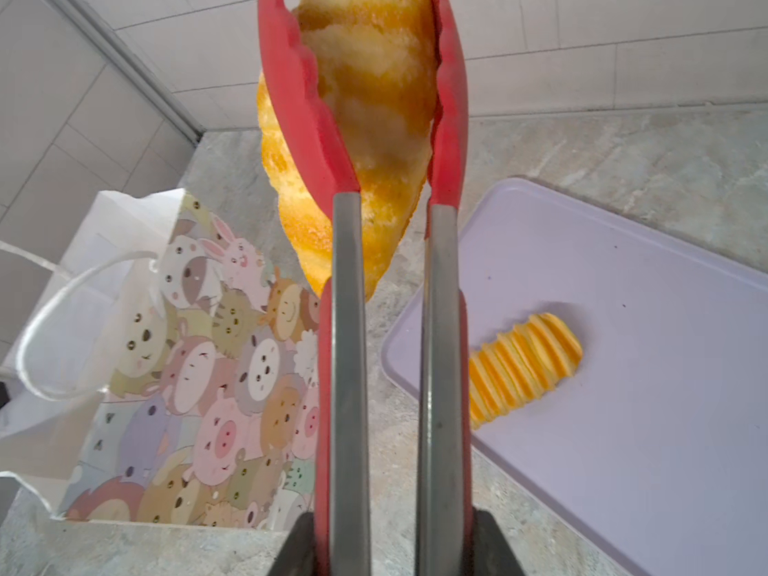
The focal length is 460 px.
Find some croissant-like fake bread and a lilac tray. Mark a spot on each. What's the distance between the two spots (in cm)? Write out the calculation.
Croissant-like fake bread: at (365, 5), depth ≈ 12.7 cm
Lilac tray: at (691, 450), depth ≈ 38.4 cm
Difference in the image plane ≈ 32.6 cm
Depth difference = 38.4 - 12.7 = 25.7 cm
Total distance = √(difference in the image plane² + depth difference²) = √(32.6² + 25.7²) = 41.5 cm
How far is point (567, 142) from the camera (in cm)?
56.3
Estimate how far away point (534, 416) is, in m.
0.439
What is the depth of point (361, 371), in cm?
8.4
